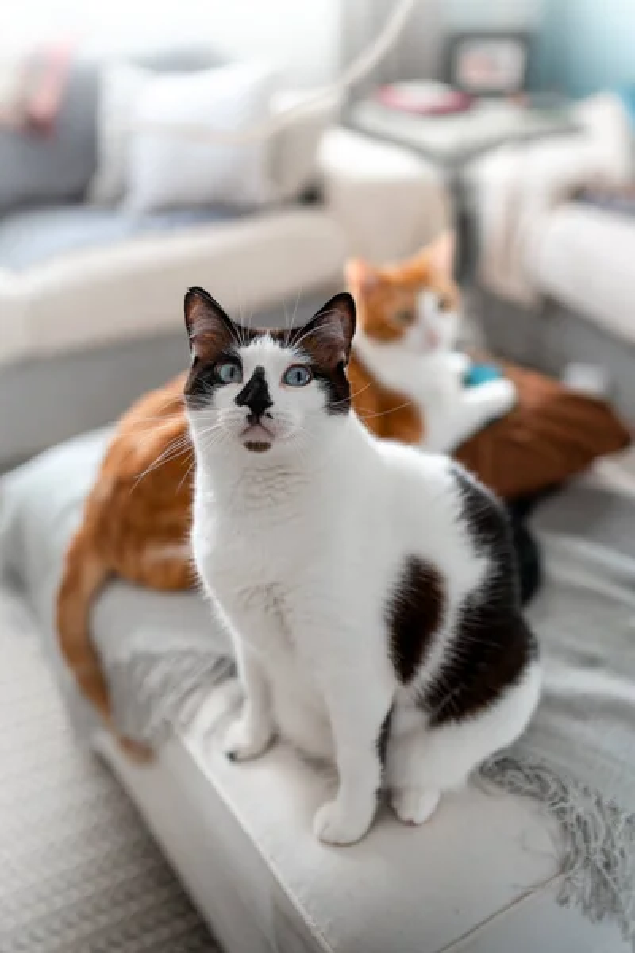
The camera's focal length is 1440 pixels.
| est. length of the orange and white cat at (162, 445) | 45.7cm |
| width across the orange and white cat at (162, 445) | 21.2cm |
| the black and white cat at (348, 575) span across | 21.2cm |
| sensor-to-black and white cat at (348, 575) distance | 102.1cm |
